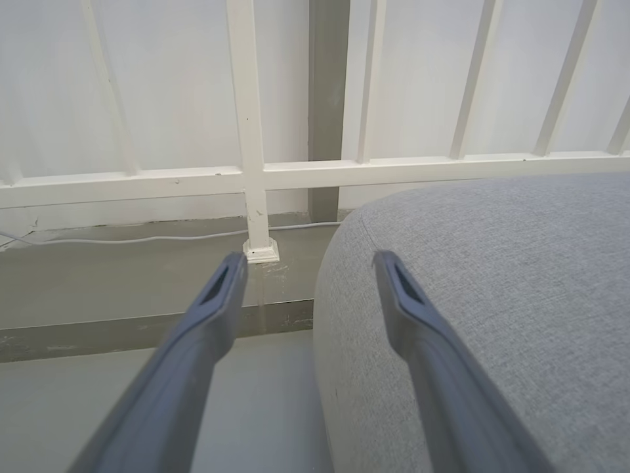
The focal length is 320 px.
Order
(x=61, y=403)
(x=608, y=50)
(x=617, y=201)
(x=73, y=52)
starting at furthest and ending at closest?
(x=608, y=50) → (x=73, y=52) → (x=61, y=403) → (x=617, y=201)

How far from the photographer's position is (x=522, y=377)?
147 mm

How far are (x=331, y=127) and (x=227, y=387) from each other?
0.574 m

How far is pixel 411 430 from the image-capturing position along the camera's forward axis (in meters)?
0.165

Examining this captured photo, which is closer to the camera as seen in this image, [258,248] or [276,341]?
[276,341]

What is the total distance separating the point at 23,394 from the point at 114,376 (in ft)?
0.445

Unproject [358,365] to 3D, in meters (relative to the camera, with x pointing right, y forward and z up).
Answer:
(0.030, 0.223, -0.089)

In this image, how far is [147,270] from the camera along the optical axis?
0.613 meters

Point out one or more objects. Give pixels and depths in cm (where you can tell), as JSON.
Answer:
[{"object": "thin white cable", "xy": [115, 242]}, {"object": "white railing", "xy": [247, 131], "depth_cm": 52.5}]

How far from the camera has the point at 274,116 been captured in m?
0.780

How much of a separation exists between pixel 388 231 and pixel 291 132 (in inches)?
24.23

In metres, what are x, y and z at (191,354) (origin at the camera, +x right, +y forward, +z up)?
(-0.028, 0.071, -0.027)

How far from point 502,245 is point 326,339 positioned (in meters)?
0.169

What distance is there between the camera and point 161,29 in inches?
24.84

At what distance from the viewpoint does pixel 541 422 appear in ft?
0.431

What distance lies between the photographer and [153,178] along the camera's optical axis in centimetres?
53.1

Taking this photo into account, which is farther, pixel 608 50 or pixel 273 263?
pixel 608 50

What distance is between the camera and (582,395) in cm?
13.3
